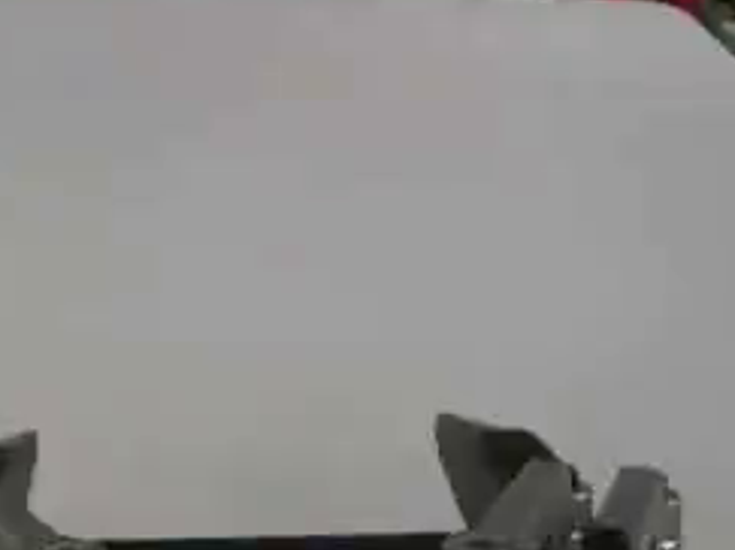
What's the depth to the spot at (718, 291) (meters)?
Somewhere near 0.402 m.
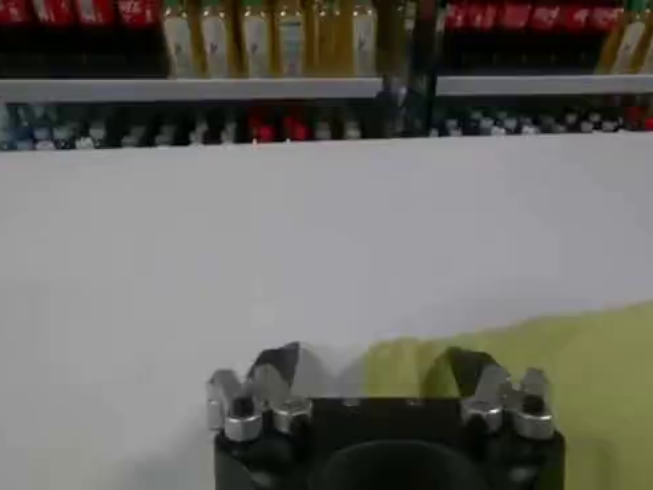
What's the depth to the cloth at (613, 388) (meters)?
Somewhere near 0.213 m.
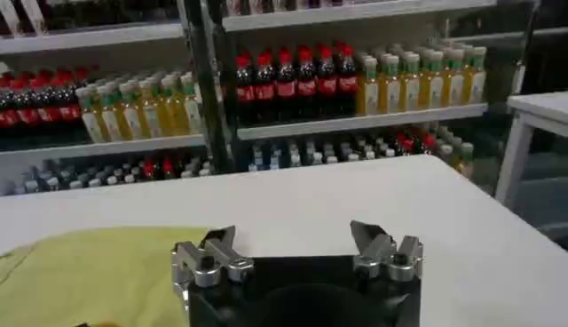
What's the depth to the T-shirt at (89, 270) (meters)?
Somewhere near 0.314 m.
